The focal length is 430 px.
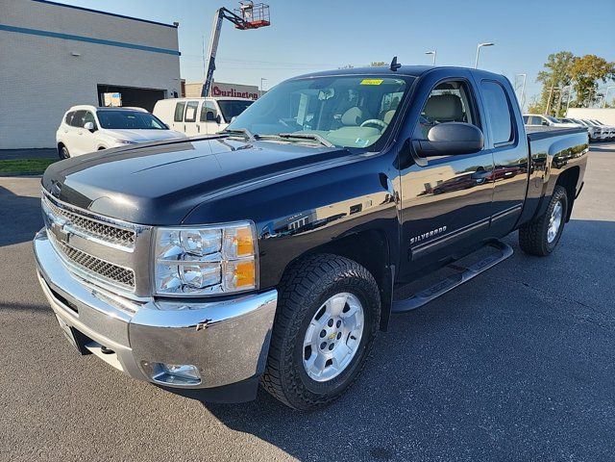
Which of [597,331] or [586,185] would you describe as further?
[586,185]

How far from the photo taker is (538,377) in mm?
2832

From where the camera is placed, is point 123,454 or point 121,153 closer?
point 123,454

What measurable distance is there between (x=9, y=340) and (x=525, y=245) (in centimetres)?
530

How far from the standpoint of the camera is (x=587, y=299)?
4098 millimetres

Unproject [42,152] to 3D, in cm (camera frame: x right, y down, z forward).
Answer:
(-1136, -336, 1842)

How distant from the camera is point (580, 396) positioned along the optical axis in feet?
8.70

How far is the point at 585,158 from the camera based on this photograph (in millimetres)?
5391

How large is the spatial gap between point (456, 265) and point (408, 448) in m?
2.64

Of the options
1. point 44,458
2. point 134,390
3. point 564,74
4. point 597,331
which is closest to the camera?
point 44,458

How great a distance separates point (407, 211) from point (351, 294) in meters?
0.68

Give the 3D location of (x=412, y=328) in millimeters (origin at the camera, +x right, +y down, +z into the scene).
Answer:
(848, 786, 3459)

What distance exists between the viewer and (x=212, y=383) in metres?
1.96

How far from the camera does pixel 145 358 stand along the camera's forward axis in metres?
1.89

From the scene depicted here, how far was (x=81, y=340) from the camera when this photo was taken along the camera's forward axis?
2.25m

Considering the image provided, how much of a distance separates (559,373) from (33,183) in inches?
422

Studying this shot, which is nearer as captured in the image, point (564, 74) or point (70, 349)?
point (70, 349)

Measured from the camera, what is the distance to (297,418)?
2.43 meters

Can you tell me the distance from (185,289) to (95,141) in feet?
32.2

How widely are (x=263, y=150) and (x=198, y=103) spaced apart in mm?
11310

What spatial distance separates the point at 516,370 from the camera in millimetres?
2916

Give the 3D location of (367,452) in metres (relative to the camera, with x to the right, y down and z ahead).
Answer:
(0.30, 1.12, 2.17)

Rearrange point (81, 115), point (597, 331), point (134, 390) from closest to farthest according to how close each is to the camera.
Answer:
point (134, 390) → point (597, 331) → point (81, 115)
